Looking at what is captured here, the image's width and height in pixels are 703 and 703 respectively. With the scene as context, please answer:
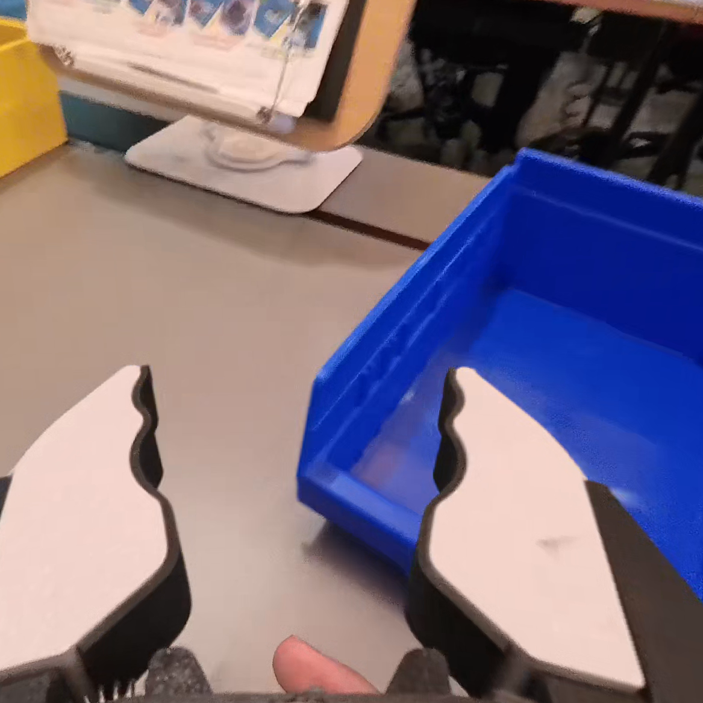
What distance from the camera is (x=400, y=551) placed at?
0.211 meters

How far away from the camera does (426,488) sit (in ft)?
0.922

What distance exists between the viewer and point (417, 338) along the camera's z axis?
300mm

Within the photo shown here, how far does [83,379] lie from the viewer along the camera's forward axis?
303 millimetres

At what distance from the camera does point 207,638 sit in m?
0.207

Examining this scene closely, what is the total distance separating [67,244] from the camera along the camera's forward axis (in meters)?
0.403

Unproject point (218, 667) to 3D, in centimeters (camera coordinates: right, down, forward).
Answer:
(-6.0, 14.2, 19.9)

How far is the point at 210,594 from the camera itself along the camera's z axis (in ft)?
0.723

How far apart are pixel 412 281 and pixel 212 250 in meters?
0.233

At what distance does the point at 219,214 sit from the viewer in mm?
467

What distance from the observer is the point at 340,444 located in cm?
24.7

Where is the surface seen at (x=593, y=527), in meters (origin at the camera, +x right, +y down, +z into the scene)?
(0.038, 0.029, 0.081)

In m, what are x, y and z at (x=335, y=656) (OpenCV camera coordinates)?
(-0.008, 0.141, 0.211)

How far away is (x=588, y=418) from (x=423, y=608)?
11.89 inches
